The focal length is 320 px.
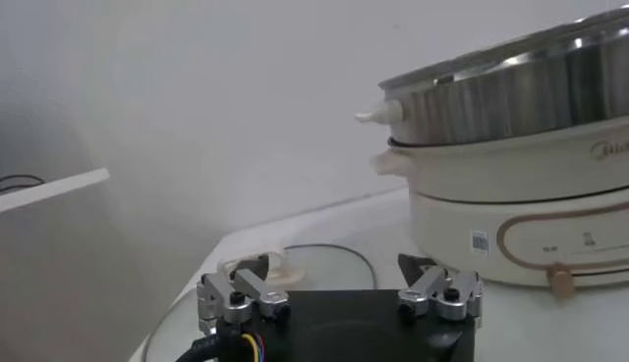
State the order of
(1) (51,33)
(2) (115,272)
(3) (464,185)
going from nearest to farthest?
(3) (464,185) < (1) (51,33) < (2) (115,272)

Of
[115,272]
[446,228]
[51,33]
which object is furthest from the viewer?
[115,272]

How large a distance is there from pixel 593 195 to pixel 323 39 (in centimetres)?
52.8

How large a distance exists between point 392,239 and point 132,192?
1.908 ft

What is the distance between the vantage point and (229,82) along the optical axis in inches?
25.98

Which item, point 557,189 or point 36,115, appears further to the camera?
point 36,115

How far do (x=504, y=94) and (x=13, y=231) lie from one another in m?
1.00

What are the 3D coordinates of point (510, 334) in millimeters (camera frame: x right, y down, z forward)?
(157, 123, 260)

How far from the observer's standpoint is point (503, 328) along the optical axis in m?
0.27

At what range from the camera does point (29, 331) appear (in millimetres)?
809

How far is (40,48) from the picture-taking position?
0.65 m

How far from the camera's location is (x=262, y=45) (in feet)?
2.11

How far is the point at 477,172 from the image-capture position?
0.28 meters

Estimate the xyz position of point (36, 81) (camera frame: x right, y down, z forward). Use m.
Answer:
(-0.582, -0.213, 0.662)

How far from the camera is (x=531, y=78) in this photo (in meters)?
0.24

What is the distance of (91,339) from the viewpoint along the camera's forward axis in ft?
2.68

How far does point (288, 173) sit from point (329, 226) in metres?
0.17

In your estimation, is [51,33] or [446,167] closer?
[446,167]

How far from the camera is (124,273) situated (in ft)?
2.53

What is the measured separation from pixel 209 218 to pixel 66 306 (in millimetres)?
445

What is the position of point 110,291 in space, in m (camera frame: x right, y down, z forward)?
(-0.506, 0.263, 0.782)

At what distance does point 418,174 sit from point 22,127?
823 millimetres
